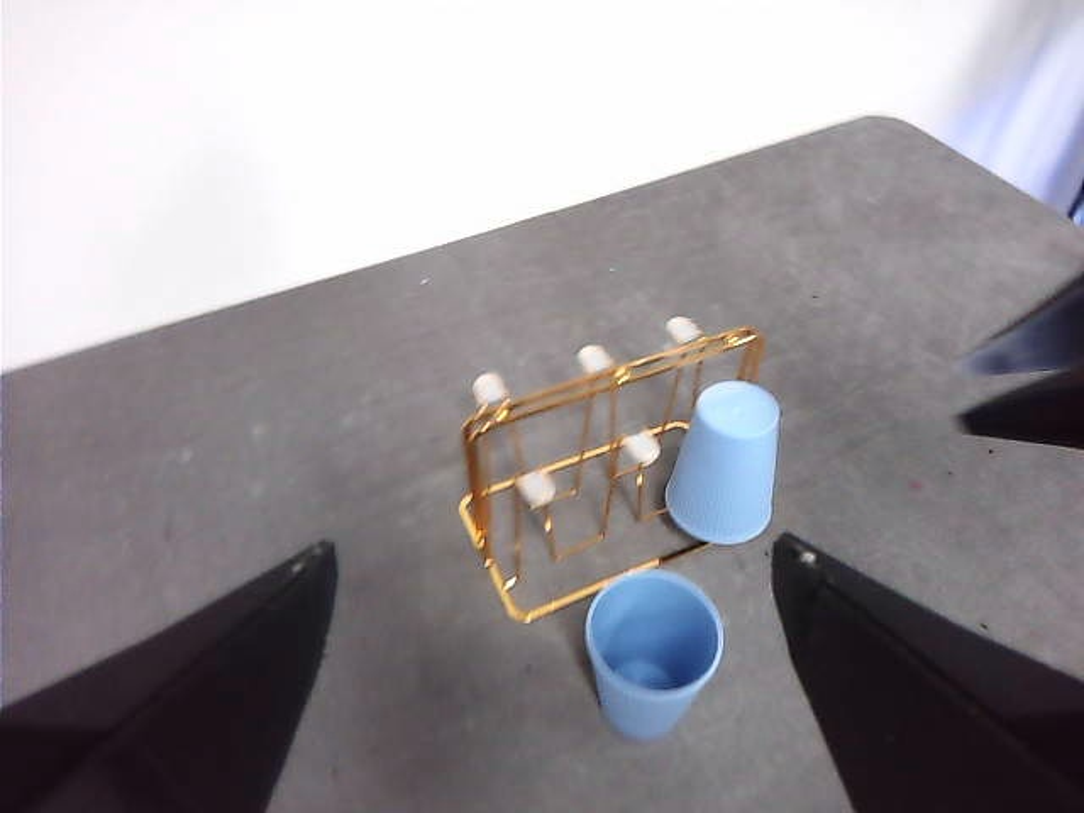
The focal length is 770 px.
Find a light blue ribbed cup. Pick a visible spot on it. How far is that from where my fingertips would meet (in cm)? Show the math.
Where the fingertips would meet: pixel (554, 562), depth ≈ 13.3 cm
Light blue ribbed cup: pixel (720, 486), depth ≈ 56.6 cm
Forward = object depth - fingertip depth = 56.6 - 13.3 = 43.3 cm
Right of the fingertips ≈ 12.2 cm
Down from the fingertips ≈ 3.2 cm
Distance = √(forward² + right² + down²) = √(43.3² + 12.2² + 3.2²) = 45.1 cm
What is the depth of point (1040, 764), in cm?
7.1
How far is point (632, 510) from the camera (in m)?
0.67
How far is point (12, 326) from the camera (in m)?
0.75
